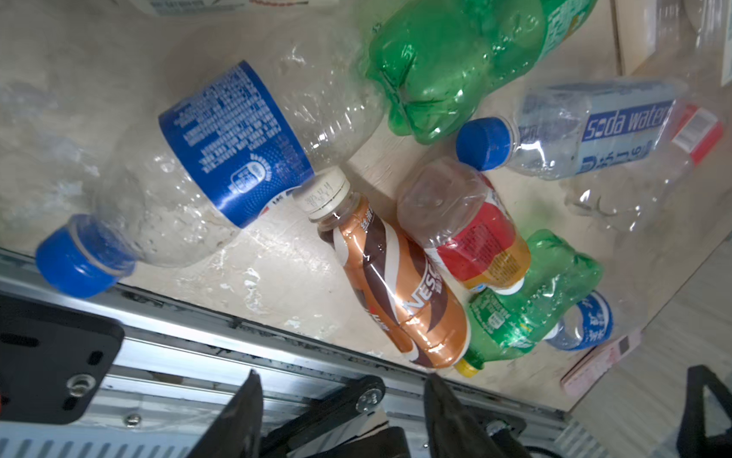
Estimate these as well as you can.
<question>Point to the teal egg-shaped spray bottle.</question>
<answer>not in the image</answer>
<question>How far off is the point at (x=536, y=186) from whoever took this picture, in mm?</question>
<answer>281</answer>
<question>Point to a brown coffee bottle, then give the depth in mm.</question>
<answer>(x=396, y=285), 180 millimetres</answer>
